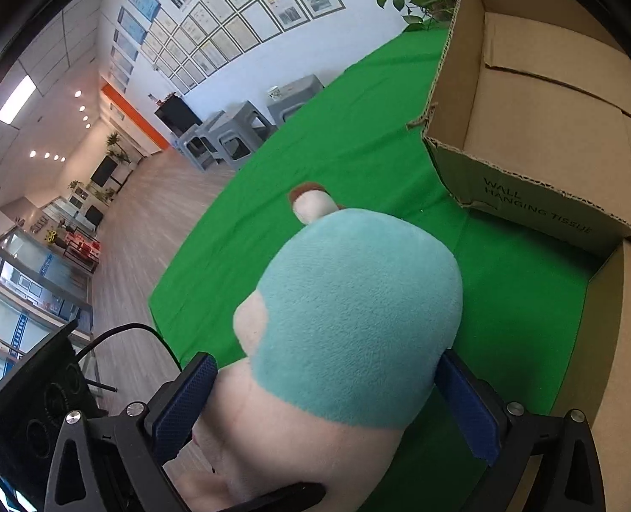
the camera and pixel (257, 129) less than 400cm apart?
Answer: yes
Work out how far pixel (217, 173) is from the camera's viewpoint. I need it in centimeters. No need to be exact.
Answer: 266cm
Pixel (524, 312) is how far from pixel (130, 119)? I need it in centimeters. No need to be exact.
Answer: 630cm
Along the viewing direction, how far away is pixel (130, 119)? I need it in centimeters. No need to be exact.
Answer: 389cm
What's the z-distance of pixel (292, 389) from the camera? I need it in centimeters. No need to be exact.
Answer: 11cm
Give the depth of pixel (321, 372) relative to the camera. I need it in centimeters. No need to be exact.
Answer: 11cm
